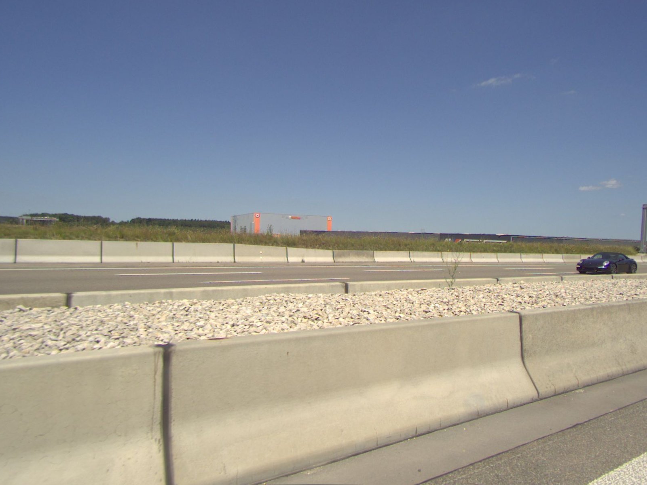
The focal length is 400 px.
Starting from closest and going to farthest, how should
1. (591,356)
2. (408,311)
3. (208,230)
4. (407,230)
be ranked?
(408,311), (591,356), (208,230), (407,230)

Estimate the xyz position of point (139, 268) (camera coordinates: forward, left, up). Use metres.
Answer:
(17.21, 8.02, -1.08)

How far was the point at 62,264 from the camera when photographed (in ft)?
58.1

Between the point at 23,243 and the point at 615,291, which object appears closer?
the point at 615,291

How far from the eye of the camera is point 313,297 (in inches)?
193

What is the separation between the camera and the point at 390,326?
3342mm

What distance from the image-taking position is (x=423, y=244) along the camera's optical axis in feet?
118

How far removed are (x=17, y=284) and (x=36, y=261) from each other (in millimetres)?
9083

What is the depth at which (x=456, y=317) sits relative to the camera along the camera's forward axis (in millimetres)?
3810

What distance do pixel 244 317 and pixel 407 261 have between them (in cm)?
2671

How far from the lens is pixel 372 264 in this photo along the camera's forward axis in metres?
24.9

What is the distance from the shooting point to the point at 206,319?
3.63 meters

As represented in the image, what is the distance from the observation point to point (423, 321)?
3.54m

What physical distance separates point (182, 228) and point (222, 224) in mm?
2806

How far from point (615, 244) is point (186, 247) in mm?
57802

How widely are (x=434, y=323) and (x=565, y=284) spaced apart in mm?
5366

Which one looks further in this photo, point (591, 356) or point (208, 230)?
point (208, 230)

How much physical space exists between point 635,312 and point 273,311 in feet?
16.6

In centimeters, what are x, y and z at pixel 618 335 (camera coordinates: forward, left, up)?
(530, -387, -118)

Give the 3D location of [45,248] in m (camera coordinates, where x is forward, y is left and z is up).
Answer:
(18.98, 13.41, -0.27)

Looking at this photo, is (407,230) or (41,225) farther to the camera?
(407,230)

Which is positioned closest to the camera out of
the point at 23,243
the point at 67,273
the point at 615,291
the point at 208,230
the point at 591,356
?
the point at 591,356

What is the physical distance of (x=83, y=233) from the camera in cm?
2257
